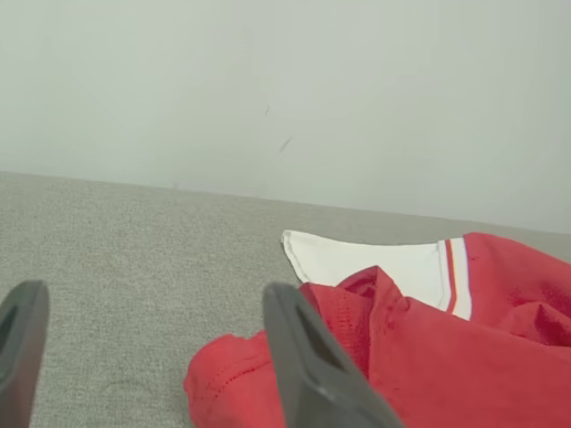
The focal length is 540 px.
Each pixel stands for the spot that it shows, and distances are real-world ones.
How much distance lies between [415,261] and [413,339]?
0.467 feet

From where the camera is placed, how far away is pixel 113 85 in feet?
1.906

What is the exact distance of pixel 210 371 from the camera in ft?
0.673

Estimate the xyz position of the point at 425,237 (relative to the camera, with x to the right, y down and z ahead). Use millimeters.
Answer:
(112, 22, 490)

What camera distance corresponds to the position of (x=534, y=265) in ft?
1.248

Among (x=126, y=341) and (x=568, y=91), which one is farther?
(x=568, y=91)

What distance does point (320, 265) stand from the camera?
0.378 meters

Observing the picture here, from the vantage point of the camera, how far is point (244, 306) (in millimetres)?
306

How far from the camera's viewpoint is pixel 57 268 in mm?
289

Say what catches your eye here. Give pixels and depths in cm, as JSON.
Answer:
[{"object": "garment", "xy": [487, 394], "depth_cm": 25.8}]

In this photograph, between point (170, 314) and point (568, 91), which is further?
point (568, 91)

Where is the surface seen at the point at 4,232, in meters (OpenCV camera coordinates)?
(-0.174, 0.009, 0.310)

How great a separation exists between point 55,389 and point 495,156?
683 mm

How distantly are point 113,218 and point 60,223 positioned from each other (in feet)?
0.130

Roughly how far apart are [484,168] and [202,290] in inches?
22.15

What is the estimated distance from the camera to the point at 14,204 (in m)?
0.351

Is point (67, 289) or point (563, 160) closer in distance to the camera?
point (67, 289)

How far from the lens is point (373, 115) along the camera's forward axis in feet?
2.296
